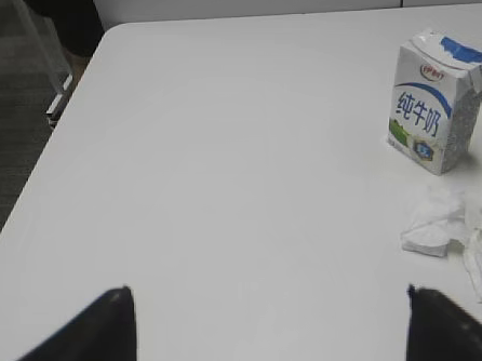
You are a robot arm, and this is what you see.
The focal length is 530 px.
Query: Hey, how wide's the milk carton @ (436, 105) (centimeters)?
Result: Roughly 7.6 centimetres.
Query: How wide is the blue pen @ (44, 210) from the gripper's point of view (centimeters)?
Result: This image doesn't seem to have a blue pen in it.
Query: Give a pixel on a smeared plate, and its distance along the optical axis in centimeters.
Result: I can't answer that: there isn't a smeared plate in the photo.
